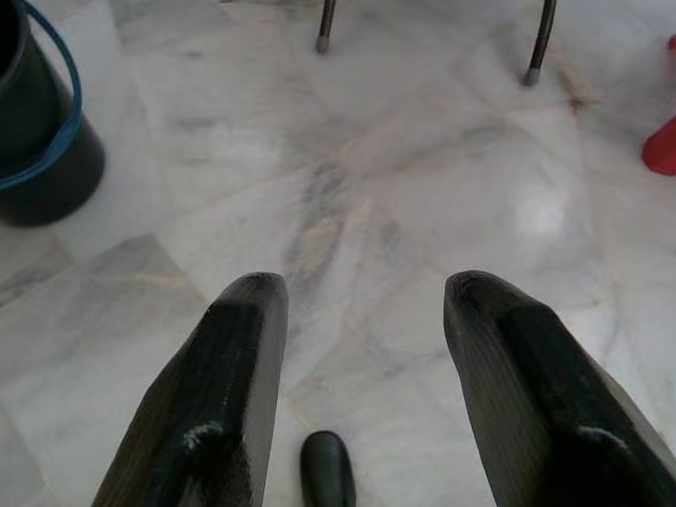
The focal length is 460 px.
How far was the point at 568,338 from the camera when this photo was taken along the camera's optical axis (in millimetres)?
66

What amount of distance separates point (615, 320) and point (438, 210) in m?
0.329

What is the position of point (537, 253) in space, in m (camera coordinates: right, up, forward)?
(0.335, 0.000, 0.770)

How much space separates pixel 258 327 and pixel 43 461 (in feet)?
2.528

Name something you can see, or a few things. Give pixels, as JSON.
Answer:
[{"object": "bucket", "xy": [10, 108]}]

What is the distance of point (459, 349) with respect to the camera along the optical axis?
0.302 feet

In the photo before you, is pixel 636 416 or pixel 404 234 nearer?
pixel 636 416

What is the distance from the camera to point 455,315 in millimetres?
93

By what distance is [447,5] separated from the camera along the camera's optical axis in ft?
3.113

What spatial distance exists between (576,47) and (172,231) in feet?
2.837

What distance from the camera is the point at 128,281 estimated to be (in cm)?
75.1

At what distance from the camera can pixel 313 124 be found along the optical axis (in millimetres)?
854

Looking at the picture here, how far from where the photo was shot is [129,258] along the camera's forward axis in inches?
30.28

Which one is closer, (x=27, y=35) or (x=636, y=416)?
(x=636, y=416)

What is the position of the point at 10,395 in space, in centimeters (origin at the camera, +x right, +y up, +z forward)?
(-49.7, -21.6, 68.4)

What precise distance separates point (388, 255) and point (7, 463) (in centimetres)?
64.5

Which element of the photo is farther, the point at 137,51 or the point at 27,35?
the point at 137,51

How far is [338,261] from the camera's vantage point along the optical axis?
0.751 meters
